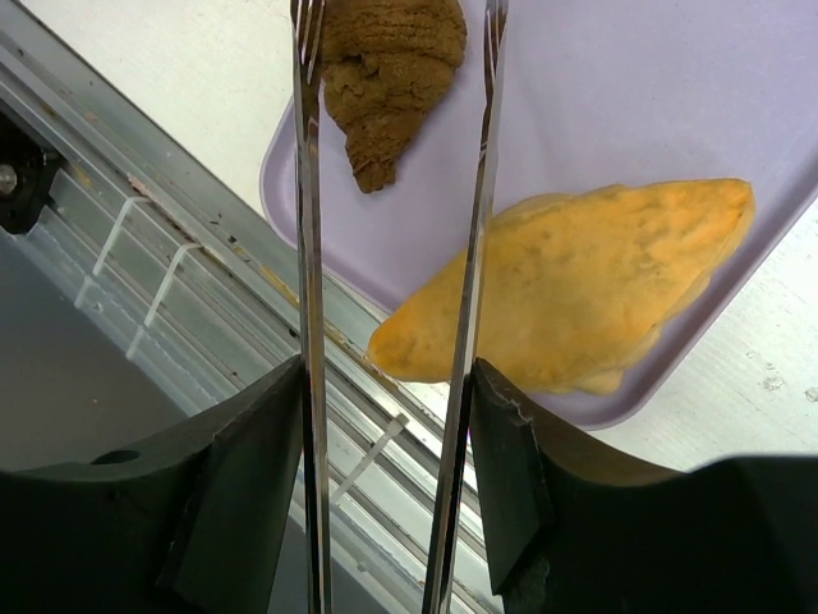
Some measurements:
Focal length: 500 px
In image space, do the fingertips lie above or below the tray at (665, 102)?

below

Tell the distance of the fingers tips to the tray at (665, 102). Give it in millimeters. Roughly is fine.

166 mm

